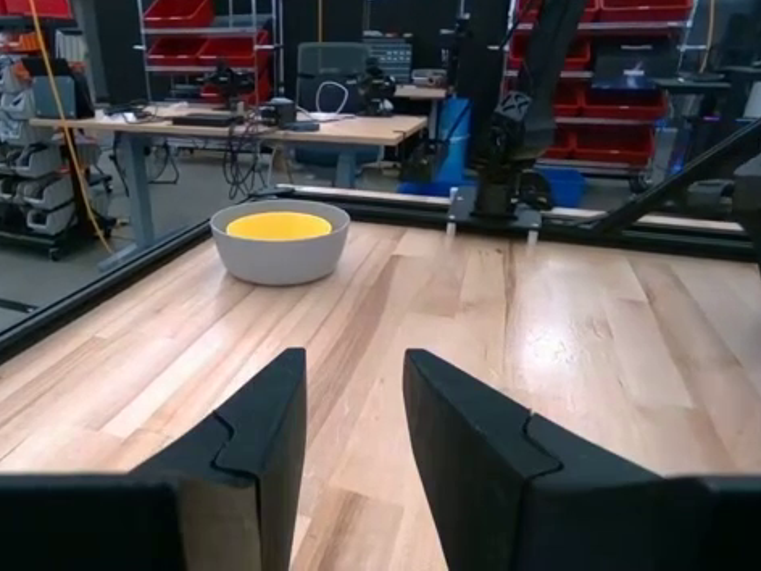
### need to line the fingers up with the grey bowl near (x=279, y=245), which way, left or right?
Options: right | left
left

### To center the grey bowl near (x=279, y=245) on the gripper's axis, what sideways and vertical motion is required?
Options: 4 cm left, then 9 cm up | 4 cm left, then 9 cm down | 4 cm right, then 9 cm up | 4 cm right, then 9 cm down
4 cm left, then 9 cm down

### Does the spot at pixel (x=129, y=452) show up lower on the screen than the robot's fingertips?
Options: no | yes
yes

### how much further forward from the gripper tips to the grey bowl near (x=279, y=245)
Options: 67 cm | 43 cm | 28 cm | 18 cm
43 cm

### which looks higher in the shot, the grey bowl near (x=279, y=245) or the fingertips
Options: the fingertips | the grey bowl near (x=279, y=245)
the grey bowl near (x=279, y=245)

